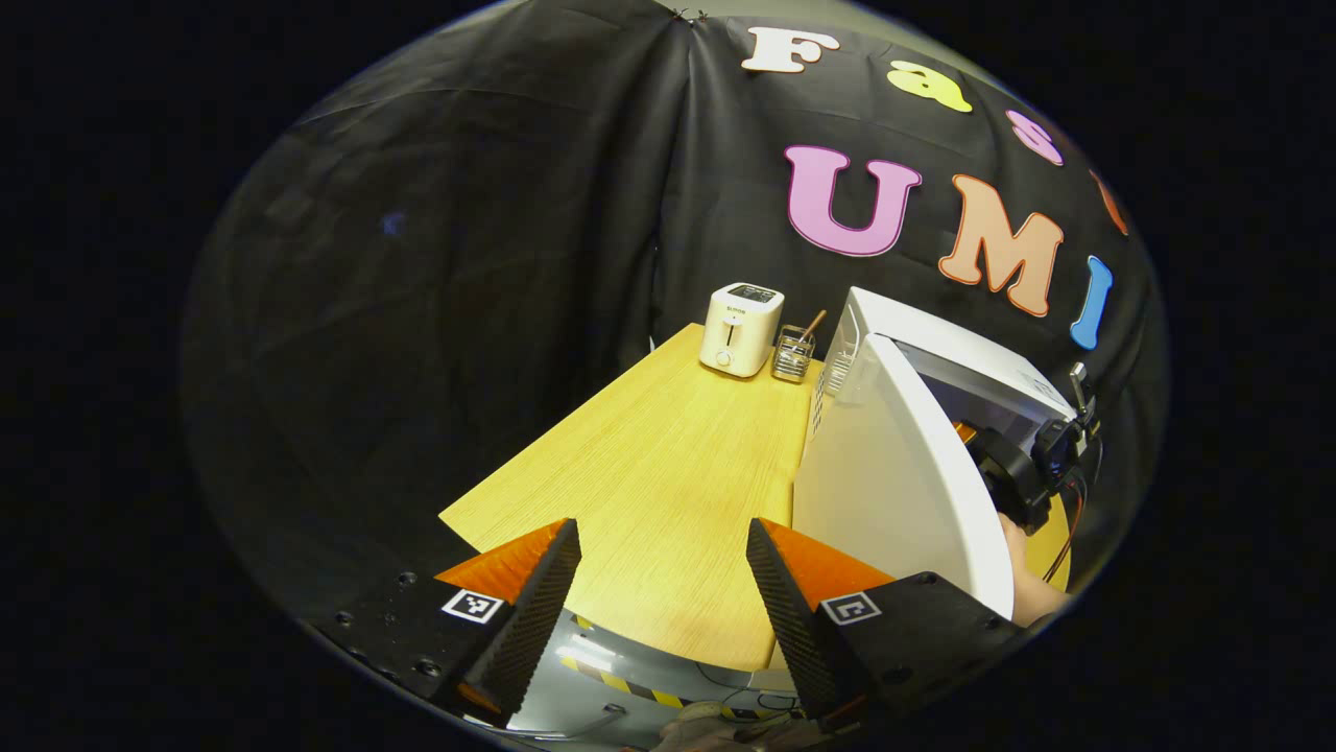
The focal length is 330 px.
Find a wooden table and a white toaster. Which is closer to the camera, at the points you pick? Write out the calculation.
Wooden table: pixel (647, 470), depth ≈ 39.7 cm
White toaster: pixel (739, 329), depth ≈ 58.2 cm
Depths: 39.7 < 58.2
Closer: wooden table
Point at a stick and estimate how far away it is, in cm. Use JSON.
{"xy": [813, 325], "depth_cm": 67.5}
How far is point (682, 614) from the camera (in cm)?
23.4
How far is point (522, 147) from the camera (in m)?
0.376
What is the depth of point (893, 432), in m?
0.187
